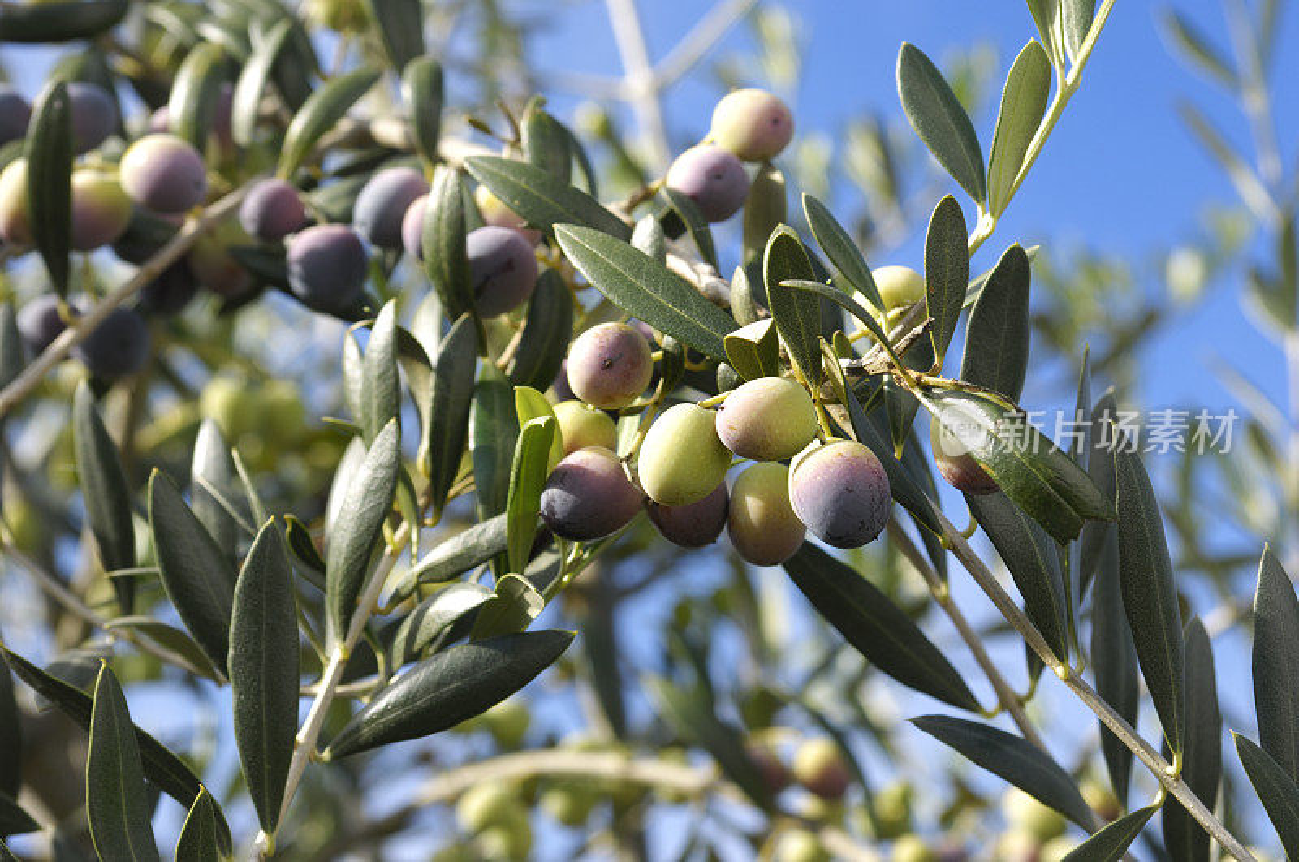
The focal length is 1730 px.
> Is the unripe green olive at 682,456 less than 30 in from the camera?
Yes
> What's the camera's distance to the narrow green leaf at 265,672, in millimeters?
About 327 mm
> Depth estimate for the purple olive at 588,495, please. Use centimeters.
About 32.0 cm
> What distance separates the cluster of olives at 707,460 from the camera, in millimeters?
About 313 mm
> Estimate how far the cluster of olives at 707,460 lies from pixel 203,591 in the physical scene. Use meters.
About 0.116 m
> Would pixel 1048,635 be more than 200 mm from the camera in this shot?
Yes
